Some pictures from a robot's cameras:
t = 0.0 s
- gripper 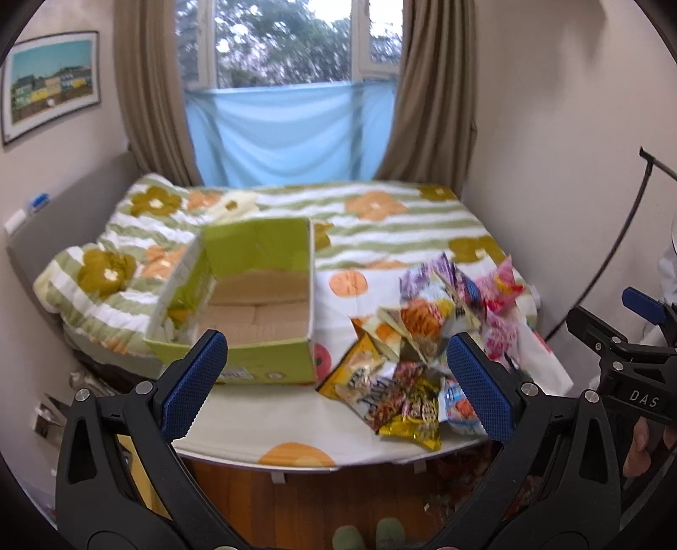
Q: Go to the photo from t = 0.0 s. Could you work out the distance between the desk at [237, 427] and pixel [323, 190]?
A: 1.18 m
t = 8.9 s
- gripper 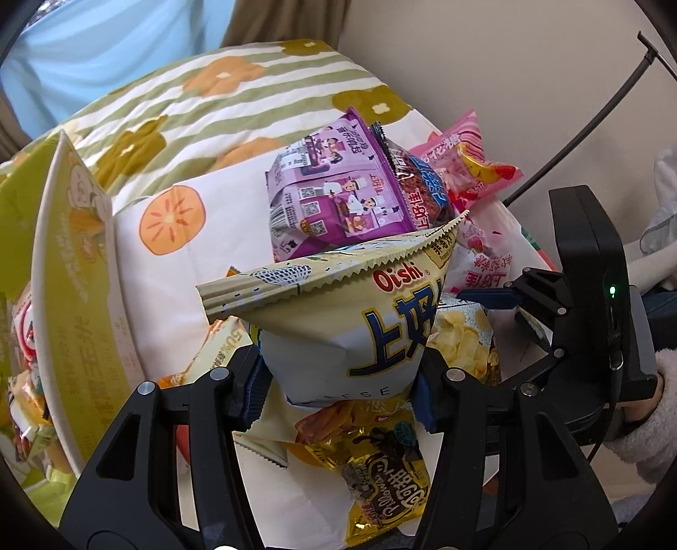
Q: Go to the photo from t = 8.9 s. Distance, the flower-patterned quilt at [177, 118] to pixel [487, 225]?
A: 0.75 m
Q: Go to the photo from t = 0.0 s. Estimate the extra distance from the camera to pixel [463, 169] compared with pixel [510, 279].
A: 0.95 m
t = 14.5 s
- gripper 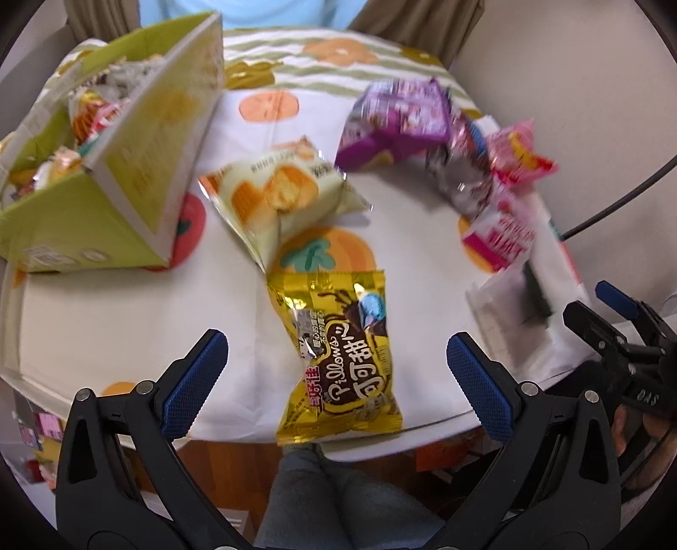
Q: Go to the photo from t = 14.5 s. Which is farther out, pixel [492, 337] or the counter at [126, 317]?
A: pixel [492, 337]
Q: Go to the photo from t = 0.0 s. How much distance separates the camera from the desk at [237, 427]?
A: 0.30 m
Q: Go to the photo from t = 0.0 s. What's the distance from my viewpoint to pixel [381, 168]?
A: 1.46 m
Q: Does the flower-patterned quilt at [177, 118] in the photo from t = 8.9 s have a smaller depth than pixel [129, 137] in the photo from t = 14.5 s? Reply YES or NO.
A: NO
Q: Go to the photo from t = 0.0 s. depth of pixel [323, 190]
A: 1.31 m
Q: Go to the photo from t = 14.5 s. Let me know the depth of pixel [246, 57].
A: 0.66 m
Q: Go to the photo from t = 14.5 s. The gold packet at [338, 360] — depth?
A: 0.15 m
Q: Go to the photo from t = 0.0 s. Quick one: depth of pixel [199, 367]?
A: 0.08 m
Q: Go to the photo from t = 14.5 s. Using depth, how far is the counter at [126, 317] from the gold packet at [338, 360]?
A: 0.18 m
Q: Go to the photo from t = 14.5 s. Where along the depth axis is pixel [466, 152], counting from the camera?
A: 0.20 m
